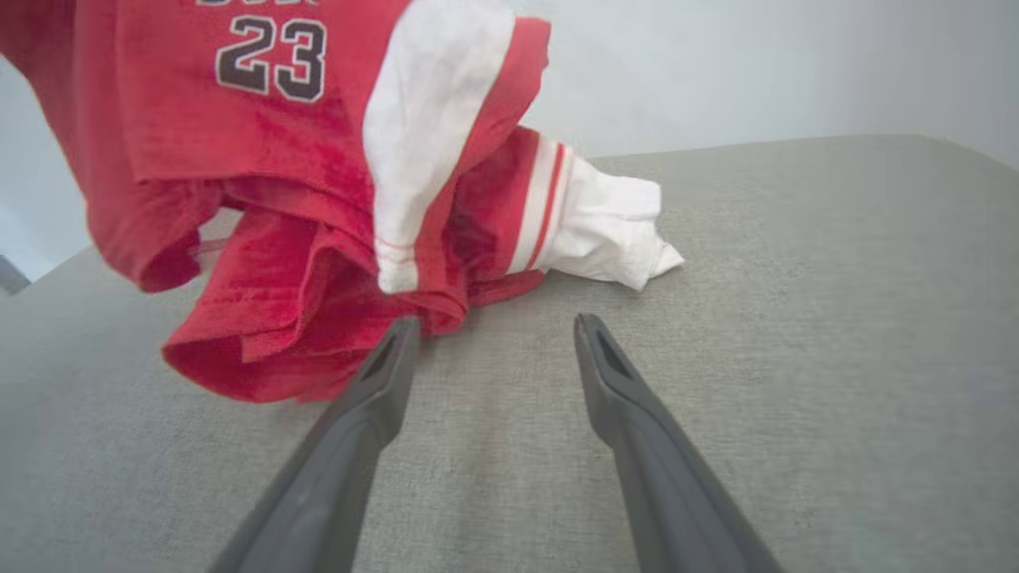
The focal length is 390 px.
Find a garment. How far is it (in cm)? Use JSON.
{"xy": [303, 174], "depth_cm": 14.7}
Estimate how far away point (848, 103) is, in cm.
47.1
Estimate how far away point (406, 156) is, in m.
0.135
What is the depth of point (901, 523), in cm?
12.7
